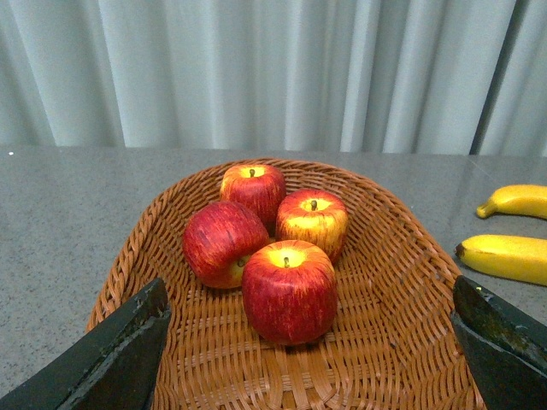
### Up or down in my own frame, to aim at the apple basket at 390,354?
Down.

### Lateral offset direction of the banana at 508,256 relative to the TCP: left or right?
Right.

### Robot, how far are your fingertips from the red apple at 312,215?
0.187 metres.

### What is the lateral distance, with direction, from the gripper tips to the apple basket?
Right by 0.074 metres.

### Give me the range from the camera to the banana at 508,256.
0.321 metres.

